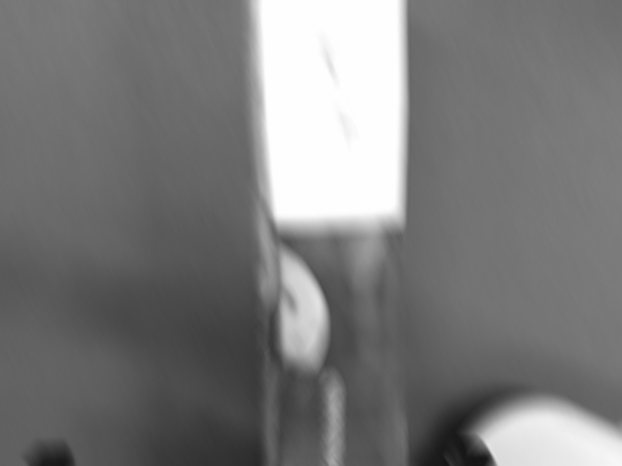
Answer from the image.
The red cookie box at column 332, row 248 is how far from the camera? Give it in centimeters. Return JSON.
{"result_cm": 18.2}
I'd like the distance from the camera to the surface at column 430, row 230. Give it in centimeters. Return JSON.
{"result_cm": 27.2}
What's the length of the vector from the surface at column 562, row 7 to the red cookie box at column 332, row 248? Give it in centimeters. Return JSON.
{"result_cm": 15.6}
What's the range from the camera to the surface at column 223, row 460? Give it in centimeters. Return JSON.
{"result_cm": 28.2}
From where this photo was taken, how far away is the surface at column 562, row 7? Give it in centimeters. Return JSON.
{"result_cm": 26.1}
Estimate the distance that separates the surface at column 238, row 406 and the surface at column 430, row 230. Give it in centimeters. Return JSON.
{"result_cm": 11.1}
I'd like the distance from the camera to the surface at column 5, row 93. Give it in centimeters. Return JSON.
{"result_cm": 24.9}
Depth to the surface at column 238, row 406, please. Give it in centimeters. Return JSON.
{"result_cm": 27.8}
